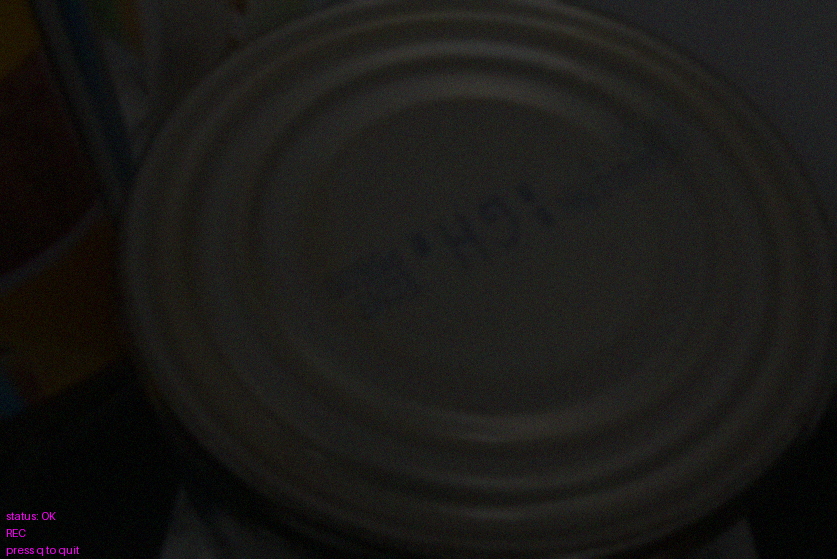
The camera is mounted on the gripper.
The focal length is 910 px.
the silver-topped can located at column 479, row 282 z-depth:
9.8 centimeters
